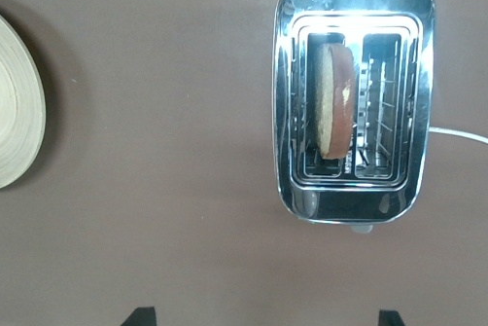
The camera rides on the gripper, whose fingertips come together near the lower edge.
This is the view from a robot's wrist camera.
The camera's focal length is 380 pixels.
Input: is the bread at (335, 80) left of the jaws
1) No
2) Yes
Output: 1)
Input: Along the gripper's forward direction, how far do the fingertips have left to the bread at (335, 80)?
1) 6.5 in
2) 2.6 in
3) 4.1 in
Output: 1)
